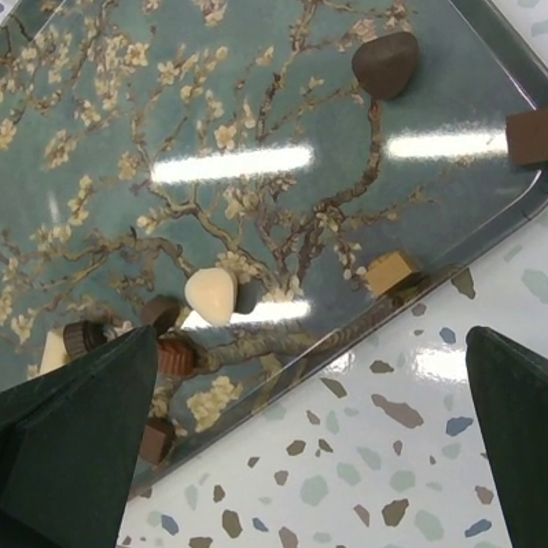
To grab the brown square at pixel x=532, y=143 from the side while staying clear of the dark heart, approach from its right or left side, camera's view?
Answer:
Right.
Seen from the camera, does reaching the brown square from its right put the hand between the dark heart and the brown square?
Answer:
No.
In a per-half count of items, which half's total, right or left, does the tray at pixel x=187, y=128 add to?
Answer:
Left.
